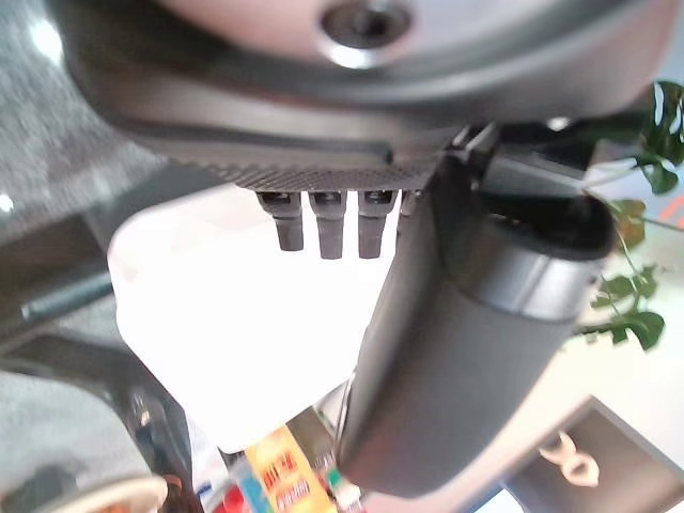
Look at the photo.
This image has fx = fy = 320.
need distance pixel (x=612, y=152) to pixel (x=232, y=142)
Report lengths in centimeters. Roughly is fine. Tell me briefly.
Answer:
Straight line: 7cm.
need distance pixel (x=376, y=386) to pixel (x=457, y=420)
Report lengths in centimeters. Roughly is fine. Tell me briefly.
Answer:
Straight line: 2cm.
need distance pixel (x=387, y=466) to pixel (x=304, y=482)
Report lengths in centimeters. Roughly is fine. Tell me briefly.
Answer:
Straight line: 42cm.
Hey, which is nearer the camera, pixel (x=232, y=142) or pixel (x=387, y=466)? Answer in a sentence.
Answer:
Pixel (x=232, y=142) sits closer.
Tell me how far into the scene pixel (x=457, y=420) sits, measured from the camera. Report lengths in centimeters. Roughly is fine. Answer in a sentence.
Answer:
Pixel (x=457, y=420) sits about 7cm away.
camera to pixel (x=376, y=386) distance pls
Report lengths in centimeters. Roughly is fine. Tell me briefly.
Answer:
About 7cm from the camera.
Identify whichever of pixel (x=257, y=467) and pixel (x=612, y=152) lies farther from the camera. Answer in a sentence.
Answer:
Pixel (x=257, y=467) is the farther one.
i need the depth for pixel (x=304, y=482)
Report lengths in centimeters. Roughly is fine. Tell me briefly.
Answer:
Approximately 43cm.
